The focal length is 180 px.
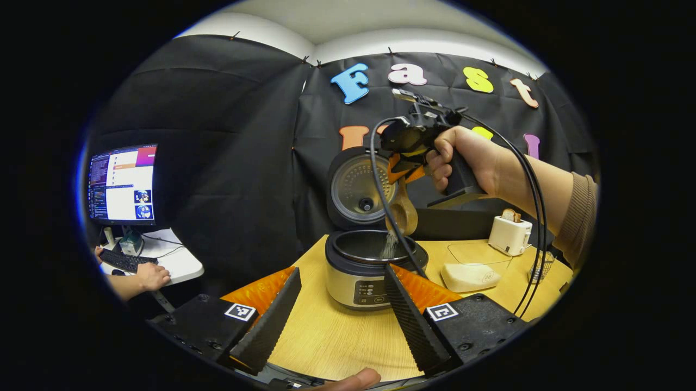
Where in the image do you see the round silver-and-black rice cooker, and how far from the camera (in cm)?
(359,271), 25.4 cm

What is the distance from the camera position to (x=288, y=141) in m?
0.882

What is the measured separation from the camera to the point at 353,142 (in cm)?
82.1

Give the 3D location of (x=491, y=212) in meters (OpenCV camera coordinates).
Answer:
(0.666, 0.080, 0.588)

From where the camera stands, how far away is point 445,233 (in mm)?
719

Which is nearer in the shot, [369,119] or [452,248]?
[452,248]

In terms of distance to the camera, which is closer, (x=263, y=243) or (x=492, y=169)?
(x=492, y=169)

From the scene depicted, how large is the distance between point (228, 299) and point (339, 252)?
0.832 feet

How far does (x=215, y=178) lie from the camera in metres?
0.605

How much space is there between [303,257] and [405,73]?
3.753 feet

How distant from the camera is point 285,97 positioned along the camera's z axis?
0.822m

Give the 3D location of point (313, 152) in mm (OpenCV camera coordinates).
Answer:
(-178, -264, 871)

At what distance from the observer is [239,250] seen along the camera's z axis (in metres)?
0.697

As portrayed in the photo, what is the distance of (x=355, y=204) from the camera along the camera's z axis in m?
0.465

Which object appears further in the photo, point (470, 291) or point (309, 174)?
point (309, 174)

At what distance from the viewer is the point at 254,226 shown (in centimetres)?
76.0

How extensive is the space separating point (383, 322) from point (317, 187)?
75.2cm

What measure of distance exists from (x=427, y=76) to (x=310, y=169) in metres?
0.892

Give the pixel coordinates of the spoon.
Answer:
(404, 214)

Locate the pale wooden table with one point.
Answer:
[337,342]

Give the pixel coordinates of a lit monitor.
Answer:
(122, 184)
